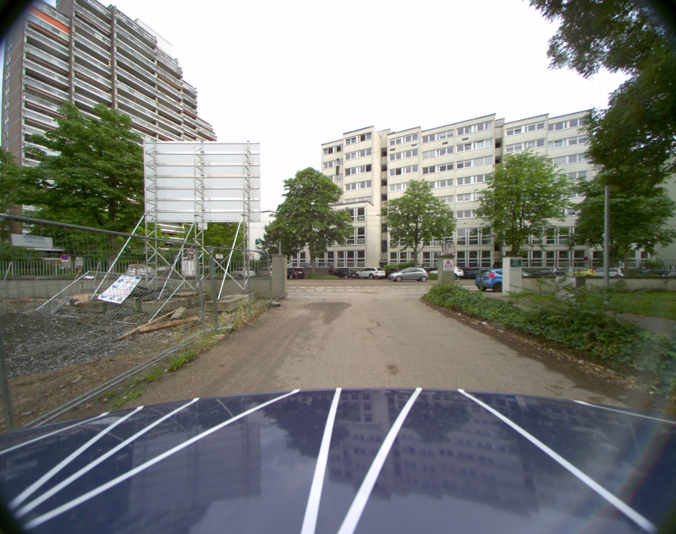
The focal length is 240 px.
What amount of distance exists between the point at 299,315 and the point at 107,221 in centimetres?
1509

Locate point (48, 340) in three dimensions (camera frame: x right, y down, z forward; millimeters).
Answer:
(-6009, 1459, 4912)

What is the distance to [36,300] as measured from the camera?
414 inches

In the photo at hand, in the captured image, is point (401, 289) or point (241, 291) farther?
point (401, 289)

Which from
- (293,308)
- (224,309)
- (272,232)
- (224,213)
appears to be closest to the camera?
(224,309)

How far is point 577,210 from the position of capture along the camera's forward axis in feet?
49.7

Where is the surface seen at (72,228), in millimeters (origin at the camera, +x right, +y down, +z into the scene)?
(-36874, -5612, 32740)

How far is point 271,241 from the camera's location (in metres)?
34.4

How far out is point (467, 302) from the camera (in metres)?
7.08

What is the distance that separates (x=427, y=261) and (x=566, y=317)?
39.7 m

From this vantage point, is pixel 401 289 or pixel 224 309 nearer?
pixel 224 309

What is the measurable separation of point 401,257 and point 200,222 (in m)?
41.8

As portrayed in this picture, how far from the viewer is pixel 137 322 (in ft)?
22.5

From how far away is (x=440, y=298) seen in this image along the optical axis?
862 centimetres

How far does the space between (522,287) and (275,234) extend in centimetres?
2909

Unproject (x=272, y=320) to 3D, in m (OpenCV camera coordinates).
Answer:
(-1.99, 1.52, 7.05)

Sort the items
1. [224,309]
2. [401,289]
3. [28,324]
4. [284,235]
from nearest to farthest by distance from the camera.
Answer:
[28,324], [224,309], [401,289], [284,235]

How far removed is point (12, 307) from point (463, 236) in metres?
49.7

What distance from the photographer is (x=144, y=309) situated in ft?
24.2

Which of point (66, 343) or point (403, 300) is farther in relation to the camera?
point (403, 300)

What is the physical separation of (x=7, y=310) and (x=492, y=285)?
2171cm

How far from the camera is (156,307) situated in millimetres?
7504

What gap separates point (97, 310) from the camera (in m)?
7.37
